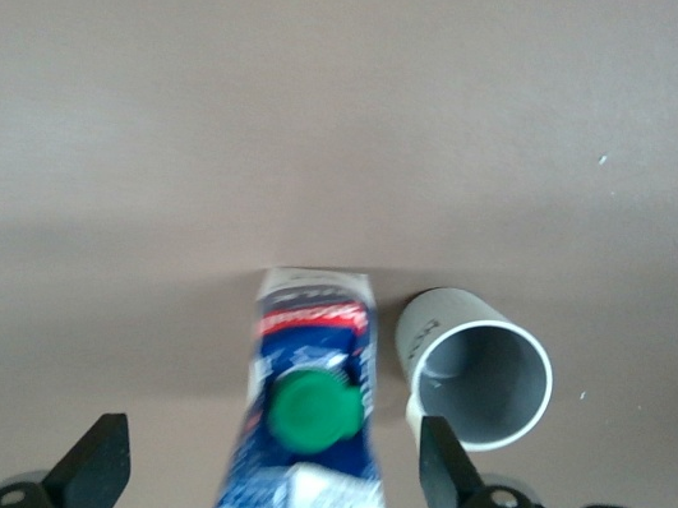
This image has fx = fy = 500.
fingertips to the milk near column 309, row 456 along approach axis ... 3.0 cm
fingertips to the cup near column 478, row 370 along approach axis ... 20.0 cm
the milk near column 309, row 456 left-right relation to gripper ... Right
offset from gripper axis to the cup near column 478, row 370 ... Right by 13.8 cm, down by 3.9 cm
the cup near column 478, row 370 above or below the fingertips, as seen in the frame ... Above
